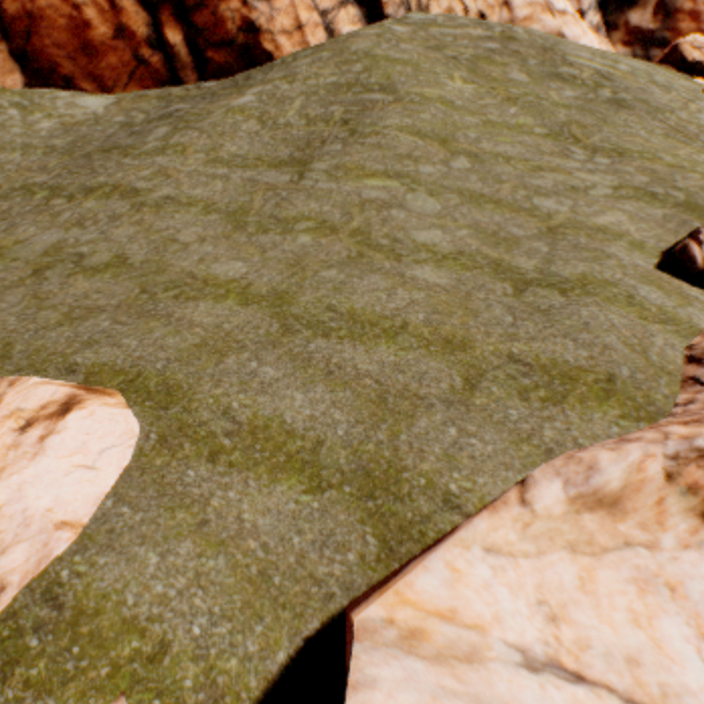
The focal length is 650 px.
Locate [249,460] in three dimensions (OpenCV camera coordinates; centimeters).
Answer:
(-127, 131, 789)

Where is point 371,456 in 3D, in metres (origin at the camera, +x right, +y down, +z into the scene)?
(0.20, 1.25, 8.03)

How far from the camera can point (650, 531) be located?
22.4 feet

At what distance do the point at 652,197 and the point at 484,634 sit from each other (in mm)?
14022

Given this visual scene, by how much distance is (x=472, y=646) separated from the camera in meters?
5.26

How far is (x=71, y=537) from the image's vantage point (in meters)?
6.76

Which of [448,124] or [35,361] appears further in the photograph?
[448,124]

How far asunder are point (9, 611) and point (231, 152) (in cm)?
1451

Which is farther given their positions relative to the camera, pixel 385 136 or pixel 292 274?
pixel 385 136

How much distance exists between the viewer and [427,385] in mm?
9183

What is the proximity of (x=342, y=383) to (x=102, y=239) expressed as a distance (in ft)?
24.9

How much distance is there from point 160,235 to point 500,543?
1012cm

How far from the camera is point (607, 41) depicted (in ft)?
144

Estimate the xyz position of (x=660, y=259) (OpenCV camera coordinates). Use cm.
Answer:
(610, -188, 1351)

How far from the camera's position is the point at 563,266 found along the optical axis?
492 inches

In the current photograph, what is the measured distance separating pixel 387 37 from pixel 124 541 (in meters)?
25.0

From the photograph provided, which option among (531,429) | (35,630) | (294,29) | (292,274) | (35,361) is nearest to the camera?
(35,630)

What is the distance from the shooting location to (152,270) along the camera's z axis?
12.3m

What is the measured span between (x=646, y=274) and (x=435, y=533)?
8101mm

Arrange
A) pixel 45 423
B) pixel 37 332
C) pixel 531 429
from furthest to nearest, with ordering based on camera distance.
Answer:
pixel 37 332, pixel 531 429, pixel 45 423

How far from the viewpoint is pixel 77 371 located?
964 cm

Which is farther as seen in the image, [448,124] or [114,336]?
[448,124]

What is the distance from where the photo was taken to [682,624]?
6.10m
